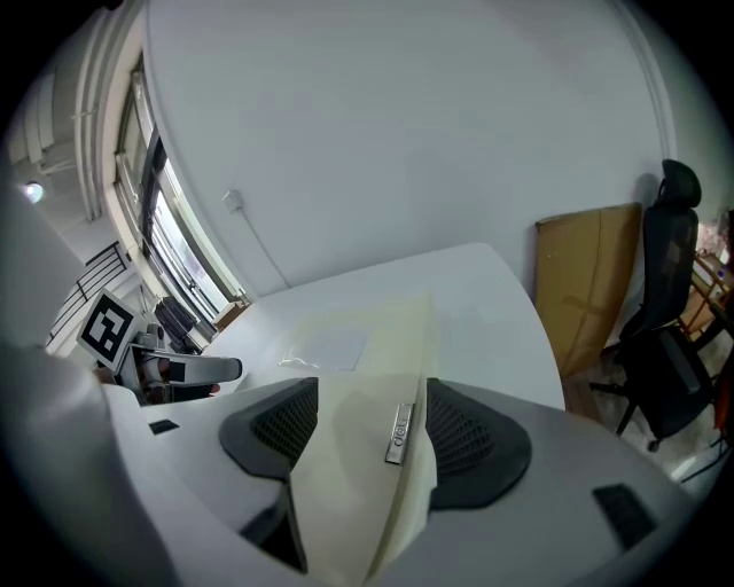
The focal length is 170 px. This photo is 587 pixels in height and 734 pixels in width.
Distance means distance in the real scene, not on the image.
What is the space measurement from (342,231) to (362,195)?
0.144 meters

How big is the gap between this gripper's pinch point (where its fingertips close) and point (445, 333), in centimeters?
15.0

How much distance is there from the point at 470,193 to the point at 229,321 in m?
1.300

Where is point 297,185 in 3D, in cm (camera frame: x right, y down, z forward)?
(-24.3, -38.0, 52.1)

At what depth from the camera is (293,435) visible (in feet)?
0.211

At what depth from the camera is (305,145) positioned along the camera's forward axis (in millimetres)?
432

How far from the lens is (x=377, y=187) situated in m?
0.473

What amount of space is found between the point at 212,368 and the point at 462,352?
0.267 meters

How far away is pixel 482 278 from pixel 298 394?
302 millimetres

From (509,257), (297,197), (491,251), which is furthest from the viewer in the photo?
(297,197)

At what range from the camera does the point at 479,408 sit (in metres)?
0.051

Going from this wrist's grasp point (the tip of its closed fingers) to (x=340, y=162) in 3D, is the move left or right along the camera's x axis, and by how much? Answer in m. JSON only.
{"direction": "left", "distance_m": 0.077}

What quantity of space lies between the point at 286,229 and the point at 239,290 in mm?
1379

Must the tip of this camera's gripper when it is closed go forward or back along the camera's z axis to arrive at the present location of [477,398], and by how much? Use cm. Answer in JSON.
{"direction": "back", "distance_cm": 4.8}

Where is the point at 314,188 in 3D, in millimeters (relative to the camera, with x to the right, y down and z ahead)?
(-177, -356, 517)

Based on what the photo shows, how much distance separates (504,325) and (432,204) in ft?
1.378

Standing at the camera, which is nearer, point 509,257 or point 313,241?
point 509,257

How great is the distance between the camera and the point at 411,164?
0.413m

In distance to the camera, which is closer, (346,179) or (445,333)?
(445,333)

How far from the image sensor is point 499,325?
0.178 meters

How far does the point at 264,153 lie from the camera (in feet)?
1.523

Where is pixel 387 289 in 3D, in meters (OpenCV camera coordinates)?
(0.042, -0.010, 0.374)

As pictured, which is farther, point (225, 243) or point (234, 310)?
point (234, 310)

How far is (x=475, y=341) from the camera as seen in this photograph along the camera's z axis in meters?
0.179

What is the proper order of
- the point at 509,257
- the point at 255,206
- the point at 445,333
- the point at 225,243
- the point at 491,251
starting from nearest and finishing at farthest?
the point at 445,333 → the point at 491,251 → the point at 509,257 → the point at 255,206 → the point at 225,243

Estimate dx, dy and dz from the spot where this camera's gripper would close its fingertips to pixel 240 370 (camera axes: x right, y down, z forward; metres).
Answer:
(-0.129, 0.029, 0.046)

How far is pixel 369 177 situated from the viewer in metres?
0.460
